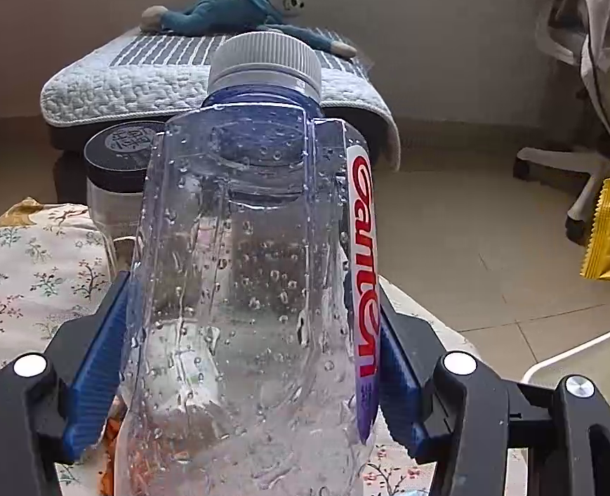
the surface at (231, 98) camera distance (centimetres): 9.6
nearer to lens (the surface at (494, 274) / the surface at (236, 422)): surface at (236, 422)
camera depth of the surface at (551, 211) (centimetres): 110.8
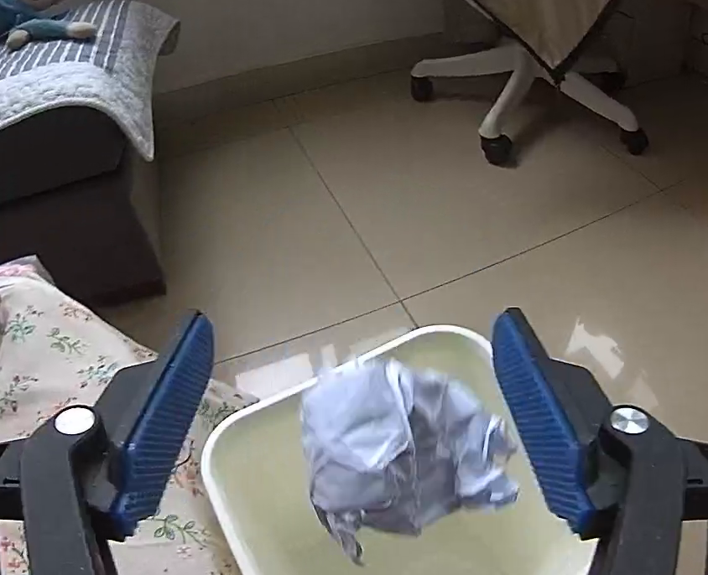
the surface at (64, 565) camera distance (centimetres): 5.1
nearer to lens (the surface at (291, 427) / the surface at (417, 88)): surface at (291, 427)
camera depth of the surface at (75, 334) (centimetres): 42.3
